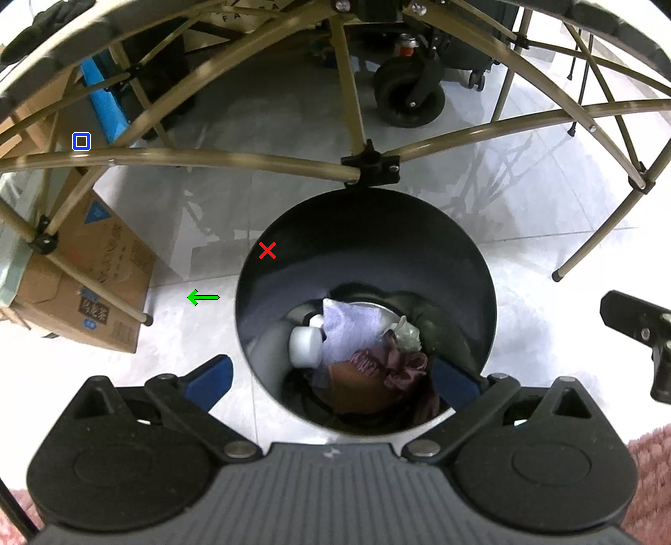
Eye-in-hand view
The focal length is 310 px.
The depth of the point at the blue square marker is 62.7 cm.
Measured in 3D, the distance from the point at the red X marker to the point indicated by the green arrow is 35.2 cm.
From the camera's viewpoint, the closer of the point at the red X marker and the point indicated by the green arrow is the point at the red X marker.
